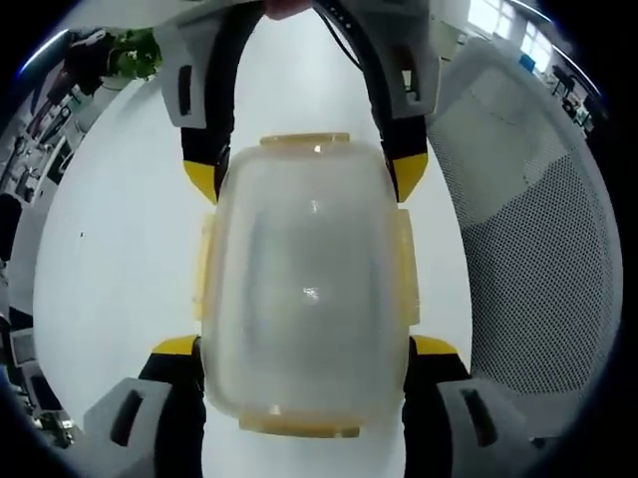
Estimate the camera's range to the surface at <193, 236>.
About 19.6 cm.
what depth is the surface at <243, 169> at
It's about 15.4 cm away.
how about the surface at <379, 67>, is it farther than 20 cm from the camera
No.
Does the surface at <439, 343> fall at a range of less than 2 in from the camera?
No.
